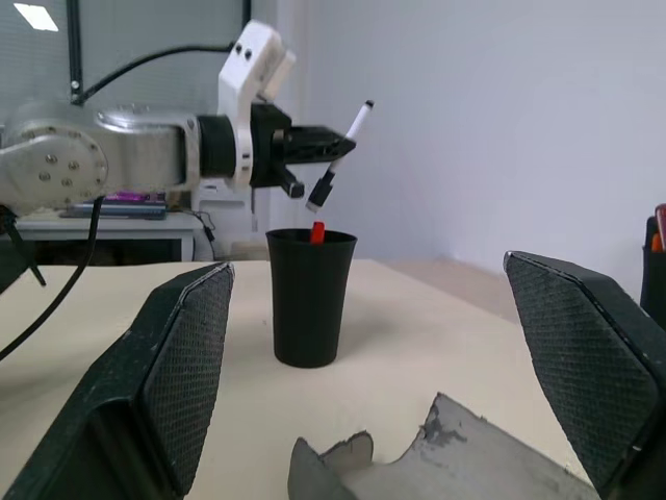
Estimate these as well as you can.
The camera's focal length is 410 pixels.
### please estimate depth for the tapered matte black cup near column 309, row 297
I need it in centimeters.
34.9 cm.

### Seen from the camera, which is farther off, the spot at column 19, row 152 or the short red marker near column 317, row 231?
The short red marker near column 317, row 231.

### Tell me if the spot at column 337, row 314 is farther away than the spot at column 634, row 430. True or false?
True.

